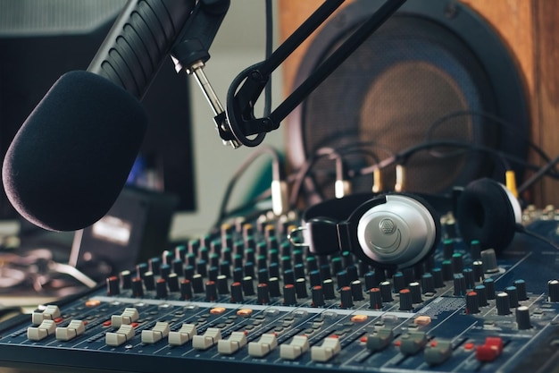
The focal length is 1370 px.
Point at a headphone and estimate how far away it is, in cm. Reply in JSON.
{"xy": [410, 223], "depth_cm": 123.1}
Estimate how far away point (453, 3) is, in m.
1.600
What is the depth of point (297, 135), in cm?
172.3
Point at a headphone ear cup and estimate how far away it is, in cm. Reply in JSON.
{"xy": [398, 232], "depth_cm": 123.2}
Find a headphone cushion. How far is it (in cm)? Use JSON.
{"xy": [486, 215], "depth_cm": 132.6}
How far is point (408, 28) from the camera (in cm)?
163.5
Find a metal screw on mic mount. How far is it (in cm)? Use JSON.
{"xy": [211, 98], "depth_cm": 117.7}
